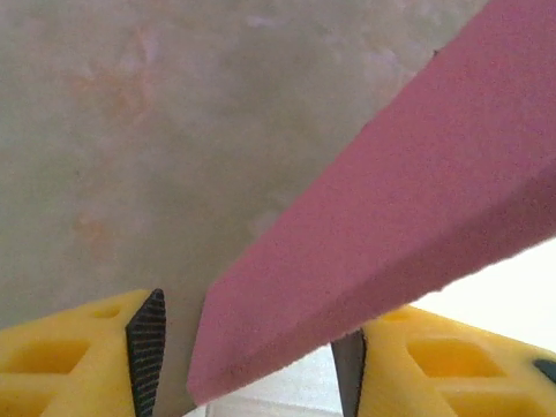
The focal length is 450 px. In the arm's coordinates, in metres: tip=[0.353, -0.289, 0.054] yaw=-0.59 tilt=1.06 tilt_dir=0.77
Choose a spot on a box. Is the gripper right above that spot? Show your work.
Box: at (450, 165)
Where the gripper would land: (247, 283)
Gap right in the picture: about 0.008 m
Gap up in the picture: about 0.006 m
Picture right, in the arm's axes = (cos(yaw), sin(yaw)) = (cos(-0.59), sin(-0.59)) = (0.831, -0.556)
Picture up, in the arm's axes = (-sin(yaw), cos(yaw)) = (0.556, 0.831)
Move = gap right * picture right + gap up * picture up = 0.008 * (0.831, -0.556) + 0.006 * (0.556, 0.831) = (0.010, 0.001) m
Goal = tip + move = (0.353, -0.289) + (0.010, 0.001) = (0.363, -0.288) m
Length of the move = sqrt(0.010^2 + 0.001^2) = 0.010 m
Lined up (within 0.02 m)? 0.010 < 0.02, so yes
